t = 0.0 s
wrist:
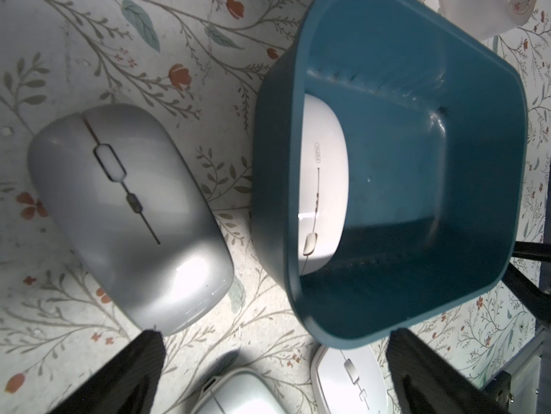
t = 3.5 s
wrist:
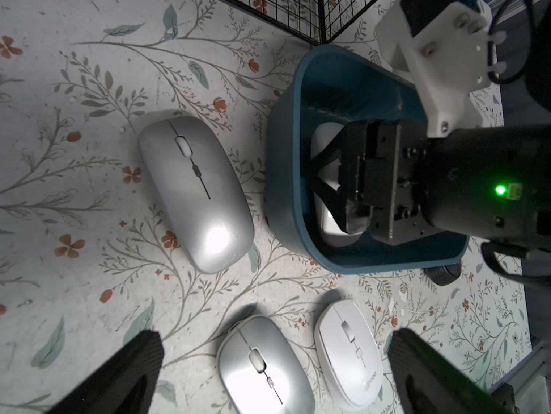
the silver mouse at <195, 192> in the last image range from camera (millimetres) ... 166
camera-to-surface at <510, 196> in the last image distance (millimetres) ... 111
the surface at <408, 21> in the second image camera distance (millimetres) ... 153
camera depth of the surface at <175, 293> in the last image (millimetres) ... 177
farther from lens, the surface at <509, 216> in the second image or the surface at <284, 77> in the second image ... surface at <284, 77> in the second image
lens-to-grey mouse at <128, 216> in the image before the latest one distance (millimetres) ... 103
